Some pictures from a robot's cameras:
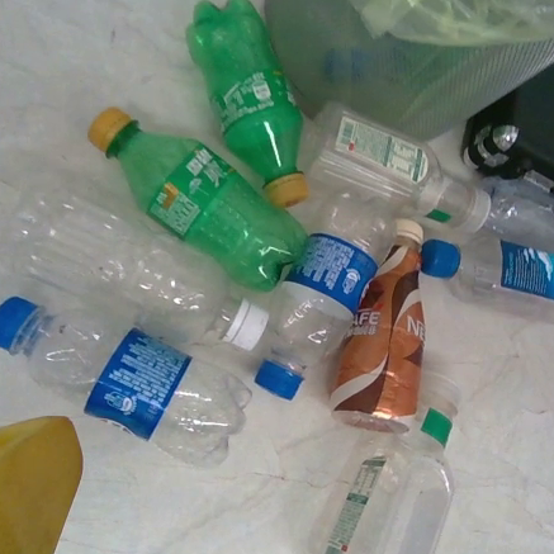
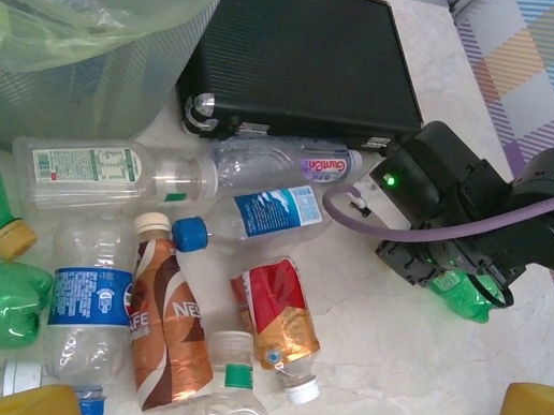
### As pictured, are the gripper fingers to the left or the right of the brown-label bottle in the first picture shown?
left

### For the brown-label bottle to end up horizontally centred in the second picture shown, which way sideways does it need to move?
right

